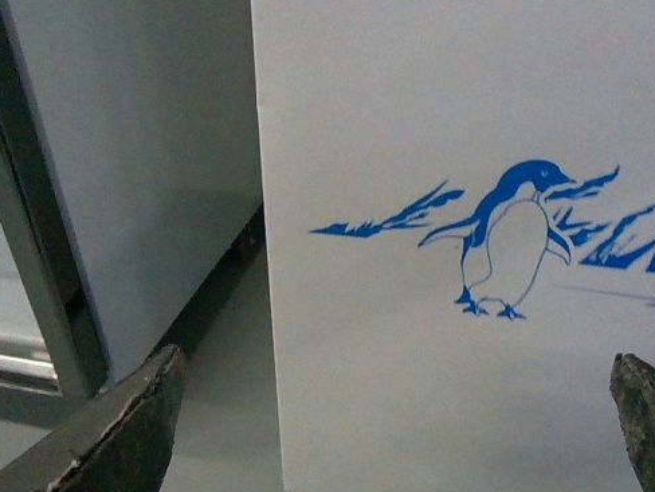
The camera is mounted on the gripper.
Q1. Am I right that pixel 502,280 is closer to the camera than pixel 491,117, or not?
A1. No.

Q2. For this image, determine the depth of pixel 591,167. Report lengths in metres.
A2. About 0.288 m.

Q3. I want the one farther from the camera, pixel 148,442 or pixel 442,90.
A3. Pixel 442,90.

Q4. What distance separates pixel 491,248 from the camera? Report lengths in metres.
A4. About 0.326 m.

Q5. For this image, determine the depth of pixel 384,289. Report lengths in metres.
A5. About 0.363 m.

